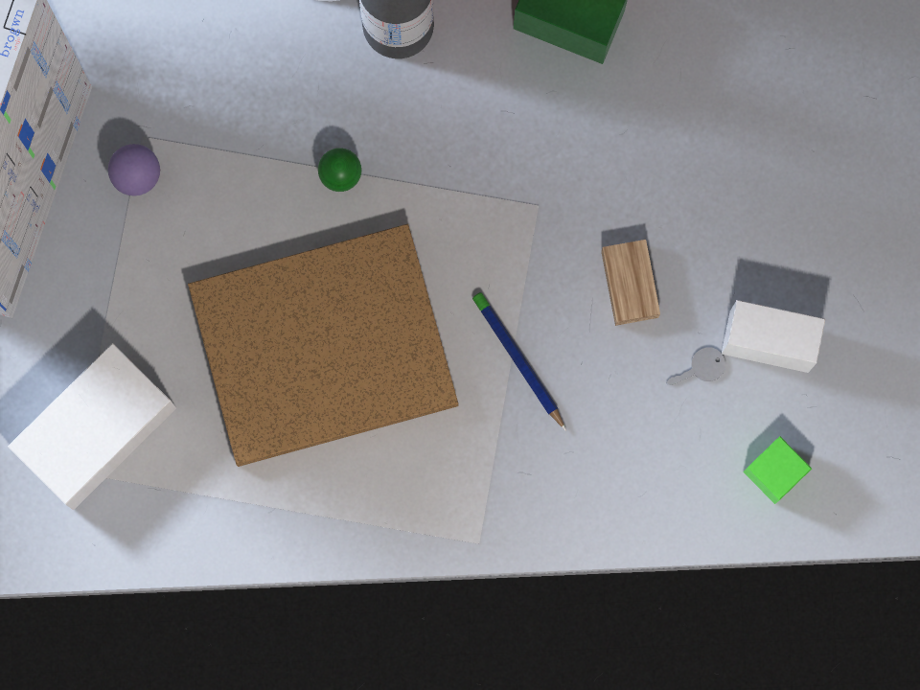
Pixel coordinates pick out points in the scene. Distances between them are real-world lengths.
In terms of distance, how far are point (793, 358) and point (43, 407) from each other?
614 mm

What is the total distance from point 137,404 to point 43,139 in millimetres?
225

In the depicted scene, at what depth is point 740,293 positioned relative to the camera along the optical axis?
2.401 metres

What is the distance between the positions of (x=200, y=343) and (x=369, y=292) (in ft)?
0.480

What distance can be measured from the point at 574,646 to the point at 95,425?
104.9 cm

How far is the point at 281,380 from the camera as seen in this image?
2.366 meters

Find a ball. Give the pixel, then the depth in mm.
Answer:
[339,170], 2377 mm

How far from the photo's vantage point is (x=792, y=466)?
234.3 cm

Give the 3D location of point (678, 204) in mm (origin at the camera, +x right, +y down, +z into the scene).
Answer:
(181, -117, 2411)

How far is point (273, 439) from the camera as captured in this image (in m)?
2.359

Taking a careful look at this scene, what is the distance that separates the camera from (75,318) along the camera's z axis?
7.859 feet

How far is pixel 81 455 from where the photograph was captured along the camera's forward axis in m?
2.327

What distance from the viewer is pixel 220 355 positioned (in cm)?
236.9

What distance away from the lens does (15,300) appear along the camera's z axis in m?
2.385

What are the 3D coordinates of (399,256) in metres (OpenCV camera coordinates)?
(-0.050, -0.073, 2.381)
